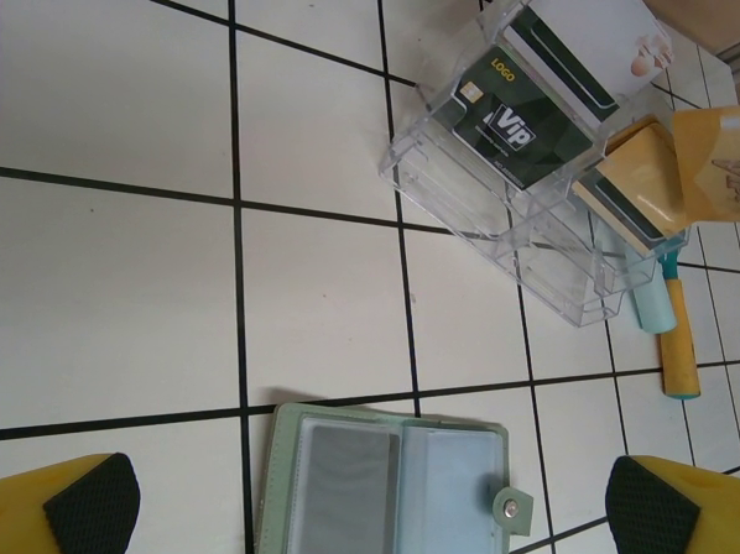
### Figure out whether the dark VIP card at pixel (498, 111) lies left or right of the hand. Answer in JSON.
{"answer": "right"}

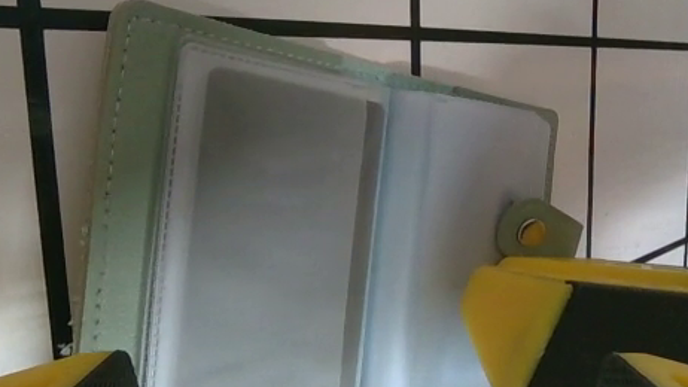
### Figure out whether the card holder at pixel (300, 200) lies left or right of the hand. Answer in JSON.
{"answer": "left"}

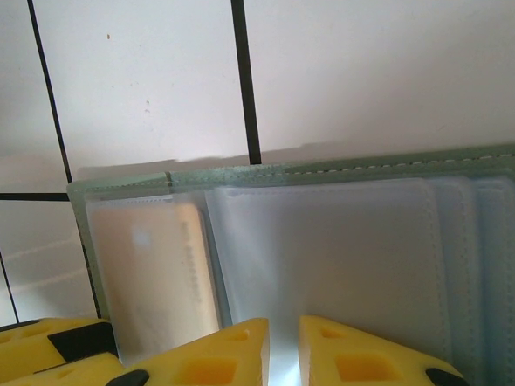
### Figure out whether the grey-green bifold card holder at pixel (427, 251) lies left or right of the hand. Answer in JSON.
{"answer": "right"}

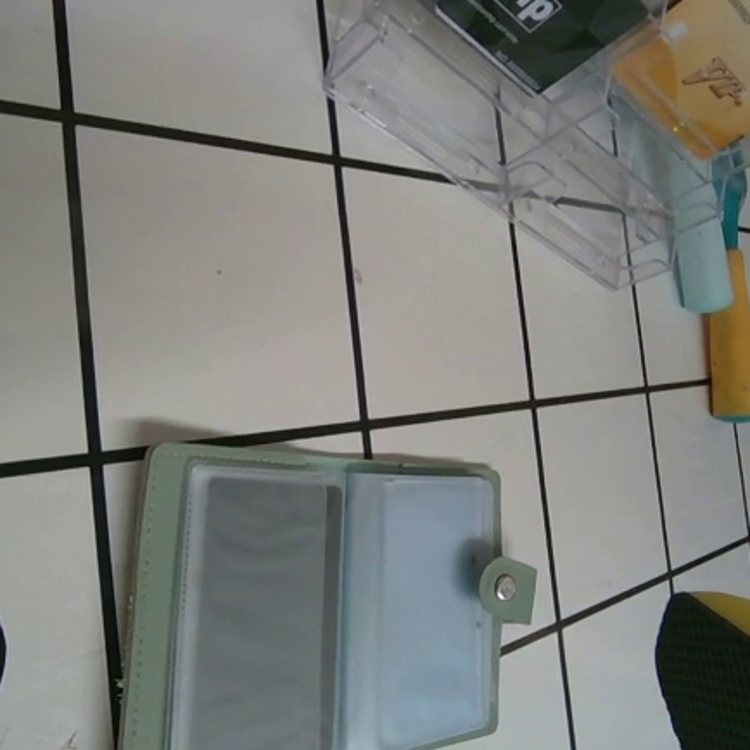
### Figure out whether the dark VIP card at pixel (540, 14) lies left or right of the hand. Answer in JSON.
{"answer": "right"}

